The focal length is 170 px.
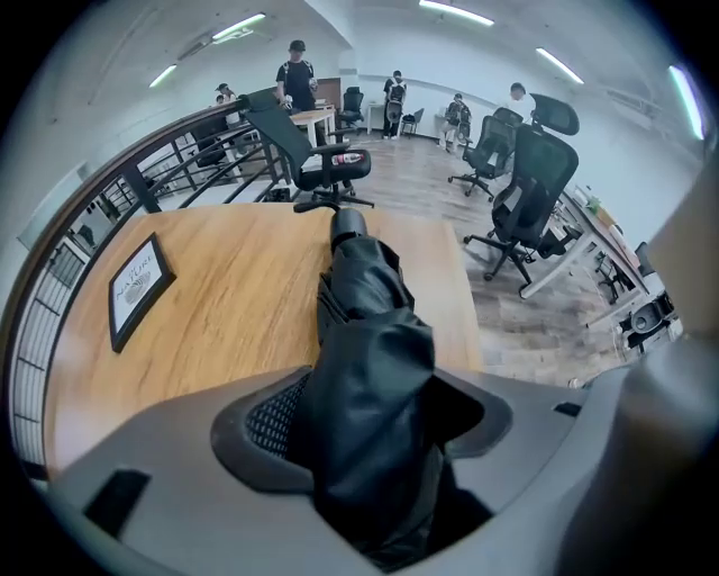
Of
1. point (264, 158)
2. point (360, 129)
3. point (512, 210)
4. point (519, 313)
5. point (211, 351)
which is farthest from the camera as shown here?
point (360, 129)

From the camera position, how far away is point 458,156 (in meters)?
2.774

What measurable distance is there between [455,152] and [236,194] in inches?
163.80

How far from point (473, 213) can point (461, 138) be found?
243.1 cm

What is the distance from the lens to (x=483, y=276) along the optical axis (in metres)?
1.146

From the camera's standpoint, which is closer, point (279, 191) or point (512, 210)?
point (512, 210)

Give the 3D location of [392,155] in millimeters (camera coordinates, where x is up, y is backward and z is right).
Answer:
(2148, -2414, 519)

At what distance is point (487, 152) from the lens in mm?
1377

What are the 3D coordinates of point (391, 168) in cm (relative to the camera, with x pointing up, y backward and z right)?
(163.2, -209.2, 42.0)

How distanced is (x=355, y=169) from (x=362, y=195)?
0.667 metres

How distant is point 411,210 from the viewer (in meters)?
1.526

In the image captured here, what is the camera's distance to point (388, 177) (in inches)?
75.29

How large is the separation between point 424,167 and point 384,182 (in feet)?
3.247

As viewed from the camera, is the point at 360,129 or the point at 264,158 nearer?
the point at 264,158

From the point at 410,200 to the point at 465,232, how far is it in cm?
63.7

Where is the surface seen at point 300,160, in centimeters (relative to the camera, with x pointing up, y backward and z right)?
(89.7, -102.7, -43.9)

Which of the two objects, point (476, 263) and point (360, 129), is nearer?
point (476, 263)

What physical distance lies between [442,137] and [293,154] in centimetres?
369.8

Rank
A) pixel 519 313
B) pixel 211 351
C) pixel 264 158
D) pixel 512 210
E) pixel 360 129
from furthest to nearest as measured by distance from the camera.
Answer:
pixel 360 129, pixel 264 158, pixel 519 313, pixel 512 210, pixel 211 351

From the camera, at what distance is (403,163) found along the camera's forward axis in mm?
2230

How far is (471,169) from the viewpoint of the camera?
2424mm

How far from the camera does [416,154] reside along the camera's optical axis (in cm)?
254.9

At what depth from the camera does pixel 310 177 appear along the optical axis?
1.082m
